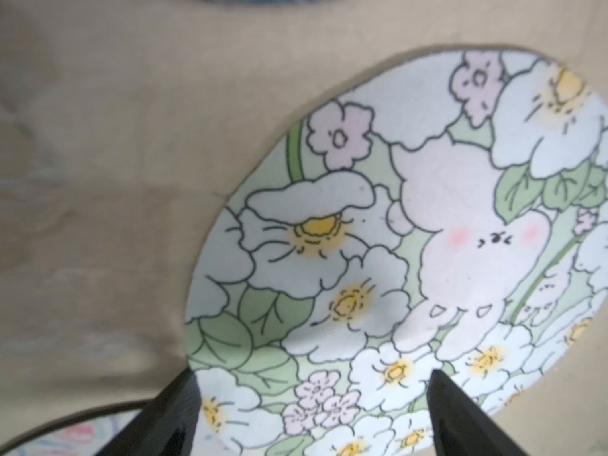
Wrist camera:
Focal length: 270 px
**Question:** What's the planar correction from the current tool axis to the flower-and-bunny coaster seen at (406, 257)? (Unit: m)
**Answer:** right 0.027, up 0.042

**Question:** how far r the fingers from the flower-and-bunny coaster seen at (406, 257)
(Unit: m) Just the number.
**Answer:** 0.051

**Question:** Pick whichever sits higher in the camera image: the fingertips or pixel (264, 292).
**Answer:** pixel (264, 292)

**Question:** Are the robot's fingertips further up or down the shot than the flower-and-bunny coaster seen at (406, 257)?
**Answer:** down

